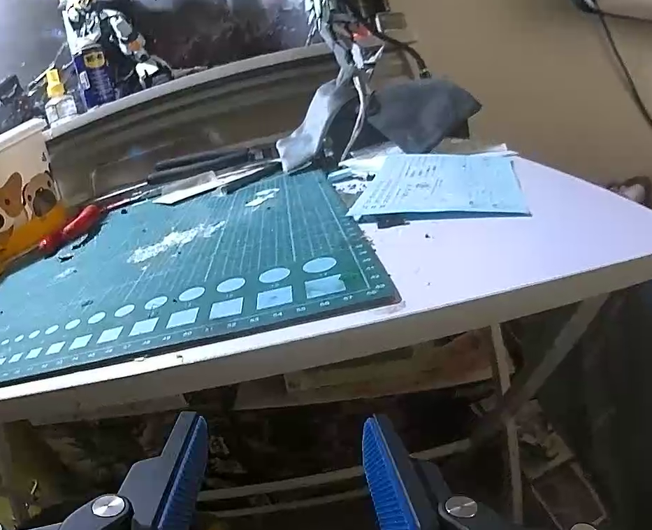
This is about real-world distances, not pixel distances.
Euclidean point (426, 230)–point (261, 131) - 45.3 cm
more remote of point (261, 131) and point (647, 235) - Point (261, 131)
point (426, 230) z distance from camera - 23.2 cm
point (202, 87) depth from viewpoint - 56.1 cm
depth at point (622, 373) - 43.8 cm
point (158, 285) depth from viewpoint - 23.0 cm
